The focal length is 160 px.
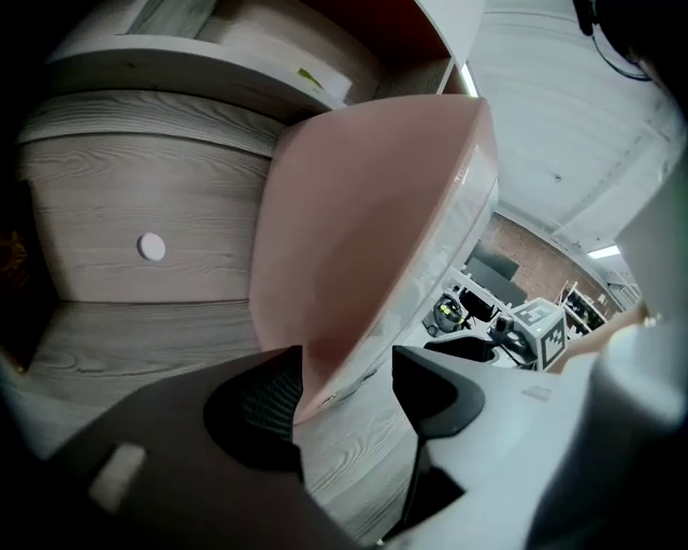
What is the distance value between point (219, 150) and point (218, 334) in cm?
28.1

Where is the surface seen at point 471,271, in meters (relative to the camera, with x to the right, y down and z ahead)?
(1.821, -0.005, 2.014)

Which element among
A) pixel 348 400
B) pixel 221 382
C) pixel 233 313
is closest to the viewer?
pixel 221 382

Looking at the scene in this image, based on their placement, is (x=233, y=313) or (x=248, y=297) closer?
(x=233, y=313)

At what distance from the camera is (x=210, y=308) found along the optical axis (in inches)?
9.99

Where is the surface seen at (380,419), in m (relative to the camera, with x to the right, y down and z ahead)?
(0.055, 0.240, 0.206)

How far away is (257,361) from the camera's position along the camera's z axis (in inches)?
2.47

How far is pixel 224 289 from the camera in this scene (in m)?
0.275

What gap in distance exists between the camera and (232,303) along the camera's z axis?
29.0cm

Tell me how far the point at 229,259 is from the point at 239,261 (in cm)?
1.8

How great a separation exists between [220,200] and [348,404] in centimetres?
37.0

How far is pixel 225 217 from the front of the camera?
213mm

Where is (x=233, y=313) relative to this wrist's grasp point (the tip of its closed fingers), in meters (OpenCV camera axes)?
(-0.224, 0.027, 0.163)

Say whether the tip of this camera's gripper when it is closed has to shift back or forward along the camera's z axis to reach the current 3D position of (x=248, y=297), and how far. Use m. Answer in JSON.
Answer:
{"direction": "forward", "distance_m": 0.207}

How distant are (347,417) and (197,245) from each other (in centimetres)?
35.7

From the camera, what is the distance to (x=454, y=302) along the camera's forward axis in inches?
71.29

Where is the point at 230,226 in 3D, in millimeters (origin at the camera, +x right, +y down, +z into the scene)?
(-186, -74, 226)

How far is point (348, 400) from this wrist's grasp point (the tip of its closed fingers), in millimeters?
190

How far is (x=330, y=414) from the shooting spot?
0.193 m

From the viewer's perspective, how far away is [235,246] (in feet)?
0.817

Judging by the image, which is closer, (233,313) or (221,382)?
(221,382)

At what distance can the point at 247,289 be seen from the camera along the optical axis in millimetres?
307

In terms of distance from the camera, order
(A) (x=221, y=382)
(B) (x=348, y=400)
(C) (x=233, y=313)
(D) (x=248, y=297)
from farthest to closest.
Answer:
(D) (x=248, y=297) → (C) (x=233, y=313) → (B) (x=348, y=400) → (A) (x=221, y=382)

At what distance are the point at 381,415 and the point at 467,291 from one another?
2.722 metres

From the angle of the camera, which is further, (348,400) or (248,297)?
(248,297)

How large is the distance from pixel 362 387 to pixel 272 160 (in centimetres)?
39.6
